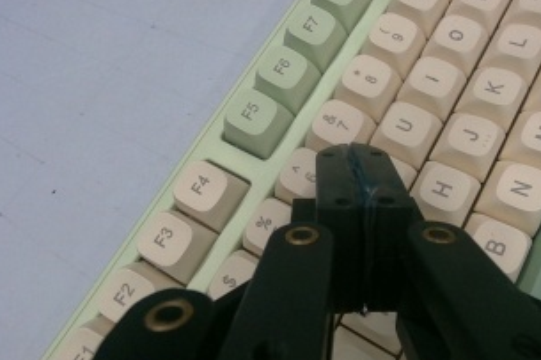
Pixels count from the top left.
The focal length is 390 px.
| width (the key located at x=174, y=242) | 0.8 inches |
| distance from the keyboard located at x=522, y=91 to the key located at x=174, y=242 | 4.5 inches |
